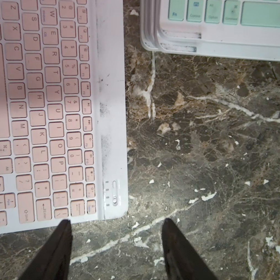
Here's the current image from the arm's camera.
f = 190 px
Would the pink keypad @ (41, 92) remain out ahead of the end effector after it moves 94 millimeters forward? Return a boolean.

True

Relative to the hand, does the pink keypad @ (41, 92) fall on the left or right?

Left.

